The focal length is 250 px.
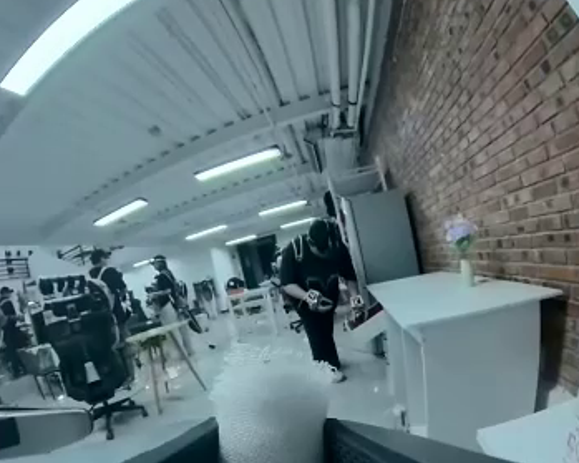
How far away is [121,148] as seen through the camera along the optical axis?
107.25 inches

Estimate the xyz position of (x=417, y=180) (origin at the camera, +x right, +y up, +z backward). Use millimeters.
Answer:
(1008, 441, -1943)

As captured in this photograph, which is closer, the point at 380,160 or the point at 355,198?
the point at 355,198

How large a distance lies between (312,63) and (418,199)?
1672 mm

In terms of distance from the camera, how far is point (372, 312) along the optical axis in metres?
1.57

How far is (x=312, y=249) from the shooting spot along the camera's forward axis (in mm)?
1785

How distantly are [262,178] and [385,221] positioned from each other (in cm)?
255.3

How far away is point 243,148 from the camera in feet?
11.82

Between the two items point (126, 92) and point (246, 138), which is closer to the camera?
point (126, 92)

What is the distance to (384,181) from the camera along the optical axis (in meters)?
2.73

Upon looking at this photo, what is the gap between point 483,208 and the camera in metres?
1.11

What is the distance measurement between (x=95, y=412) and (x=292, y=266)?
2087mm

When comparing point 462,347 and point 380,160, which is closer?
point 462,347

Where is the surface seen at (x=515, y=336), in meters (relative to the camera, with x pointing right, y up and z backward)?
(0.756, -0.296, -0.622)

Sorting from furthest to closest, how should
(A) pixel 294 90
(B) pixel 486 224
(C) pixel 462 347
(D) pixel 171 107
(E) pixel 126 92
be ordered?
(A) pixel 294 90, (D) pixel 171 107, (E) pixel 126 92, (B) pixel 486 224, (C) pixel 462 347

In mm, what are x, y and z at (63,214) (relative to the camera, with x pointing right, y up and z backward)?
(-3712, 487, -3416)

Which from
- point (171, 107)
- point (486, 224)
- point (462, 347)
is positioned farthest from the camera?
point (171, 107)

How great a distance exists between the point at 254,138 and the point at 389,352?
3.08 meters

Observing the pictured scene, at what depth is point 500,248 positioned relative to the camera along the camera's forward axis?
1.00 m

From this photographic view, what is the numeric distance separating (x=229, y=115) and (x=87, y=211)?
2.65m

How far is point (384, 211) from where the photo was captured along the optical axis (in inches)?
86.22

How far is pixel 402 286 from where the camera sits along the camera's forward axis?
1473mm

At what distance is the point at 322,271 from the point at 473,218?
3.346 feet
